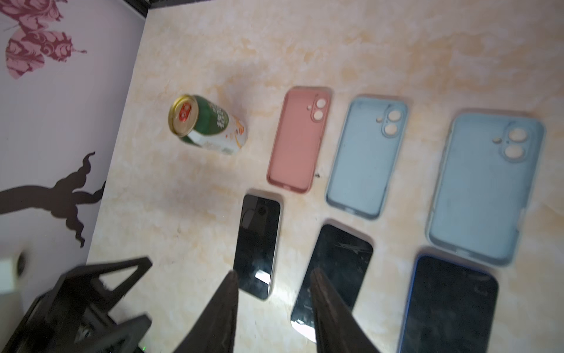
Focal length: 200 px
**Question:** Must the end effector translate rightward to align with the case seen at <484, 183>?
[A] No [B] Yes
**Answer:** B

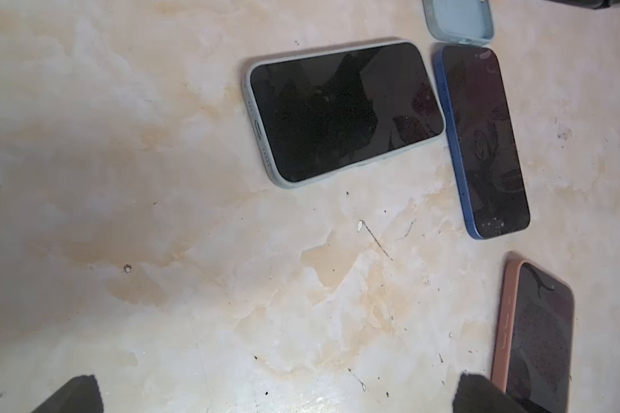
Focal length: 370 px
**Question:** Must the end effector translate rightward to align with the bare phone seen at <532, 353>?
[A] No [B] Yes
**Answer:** B

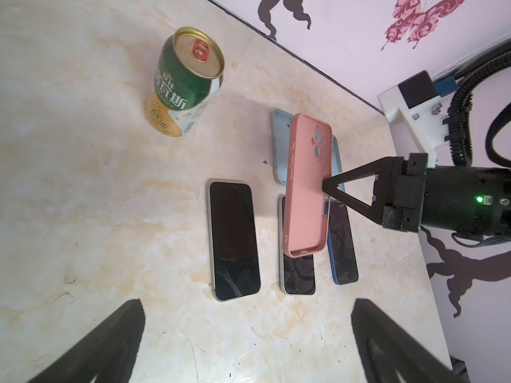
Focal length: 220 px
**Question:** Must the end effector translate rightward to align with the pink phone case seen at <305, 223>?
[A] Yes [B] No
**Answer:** A

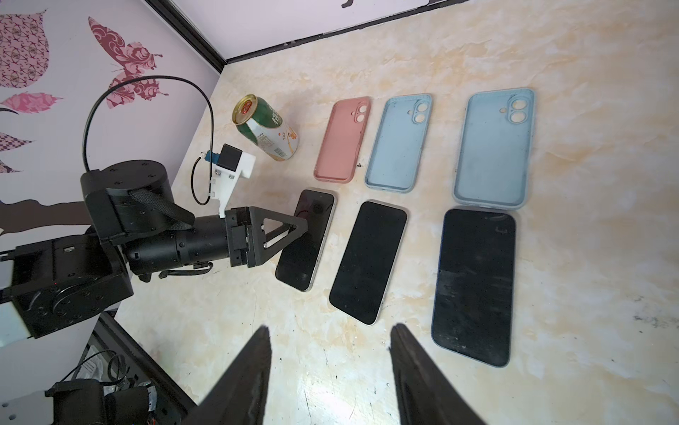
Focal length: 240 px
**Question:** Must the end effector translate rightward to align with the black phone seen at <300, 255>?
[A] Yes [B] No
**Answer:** B

